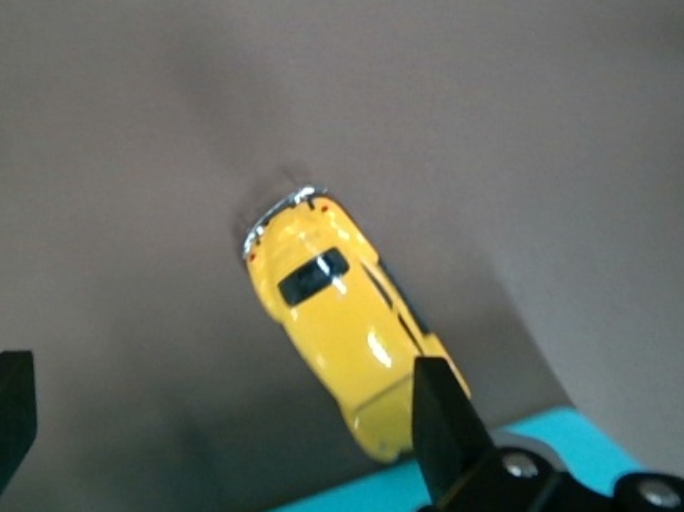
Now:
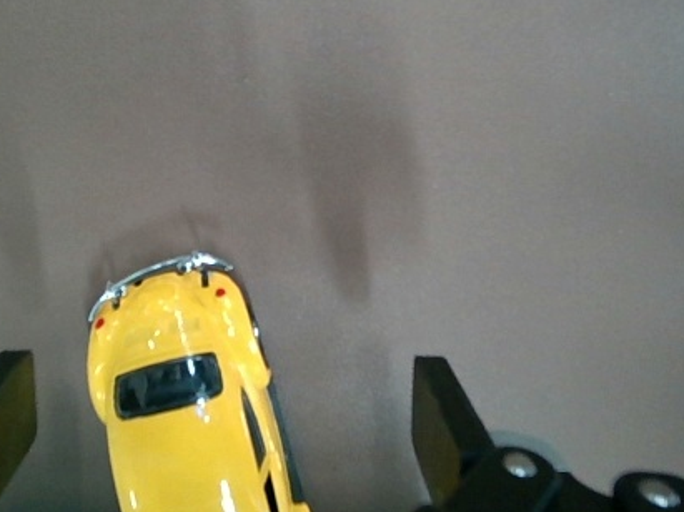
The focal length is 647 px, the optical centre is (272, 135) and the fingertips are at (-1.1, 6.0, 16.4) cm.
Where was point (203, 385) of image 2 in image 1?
[334, 270]
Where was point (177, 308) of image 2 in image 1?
[299, 229]
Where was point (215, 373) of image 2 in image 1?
[340, 259]
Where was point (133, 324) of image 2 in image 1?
[275, 249]
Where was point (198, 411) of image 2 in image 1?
[337, 288]
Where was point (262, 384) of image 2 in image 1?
[374, 260]
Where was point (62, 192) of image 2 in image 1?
[193, 182]
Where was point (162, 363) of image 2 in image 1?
[302, 266]
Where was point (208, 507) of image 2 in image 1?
[368, 352]
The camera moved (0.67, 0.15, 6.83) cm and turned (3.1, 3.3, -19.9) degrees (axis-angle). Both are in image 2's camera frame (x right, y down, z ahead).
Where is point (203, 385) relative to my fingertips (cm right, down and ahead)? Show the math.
In image 1: (334, 270)
Lens distortion: small
Corrected for the turn = (334, 270) rotated by (-3.1, -3.3, 19.9) degrees = (242, 313)
Parallax in y = 313 - 385 = -72 px
Pixels from centre = 313 - 135 = 178 px
Depth = (focal length · move down - pixels from centre · move ahead) / parallax = (647 · 0.15 - 178 · 6.83) / (-72) = (97.05 - 1215.74) / (-72) = -1118.69 / (-72) = 15.5 cm
Right of the camera = (x - centre x) · depth / focal length = (203 - 272) · 15.5 / 647 = -1.7 cm
Down from the camera = (y - centre y) · depth / focal length = (385 - 135) · 15.5 / 647 = 6.0 cm
From the fingertips = (right, down, depth) - fingertips = (-1.7, 6.0, 15.5) - (-1.1, 6.0, 16.4) = (-0.6, 0.0, -0.9) cm
Would the fingertips close on that exact spot? yes
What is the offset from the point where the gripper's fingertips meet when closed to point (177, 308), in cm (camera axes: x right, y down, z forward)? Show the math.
In image 1: (299, 229)
Lens distortion: small
Corrected for the turn = (299, 229) rotated by (-3.1, -3.3, 19.9) degrees = (223, 262)
Parallax in x = 223 - 177 = 46 px
Pixels from centre = 223 - 272 = -49 px
Depth = (focal length · move right - pixels from centre · move ahead) / parallax = (647 · 0.67 - (-49) · 6.83) / 46 = (433.49 - (-334.67)) / 46 = 768.16 / 46 = 16.7 cm
Right of the camera = (x - centre x) · depth / focal length = (177 - 272) · 16.7 / 647 = -2.5 cm
Down from the camera = (y - centre y) · depth / focal length = (308 - 135) · 16.7 / 647 = 4.5 cm
From the fingertips = (right, down, depth) - fingertips = (-2.5, 4.5, 16.7) - (-1.1, 6.0, 16.4) = (-1.4, -1.5, 0.3) cm
Would the fingertips close on that exact spot? maybe
